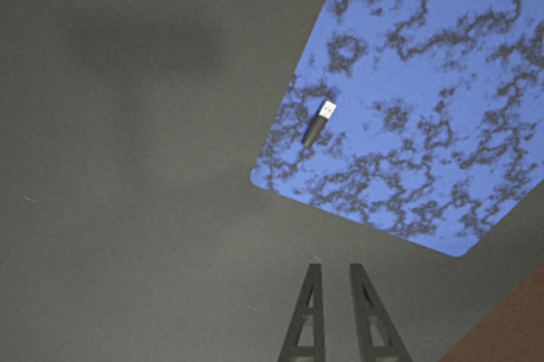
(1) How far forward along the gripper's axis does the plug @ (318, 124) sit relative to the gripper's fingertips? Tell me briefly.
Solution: Around 0.154 m forward.
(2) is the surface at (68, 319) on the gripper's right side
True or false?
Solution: false
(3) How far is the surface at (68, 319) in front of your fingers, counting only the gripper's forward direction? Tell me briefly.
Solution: 0.158 m in the pointing direction.
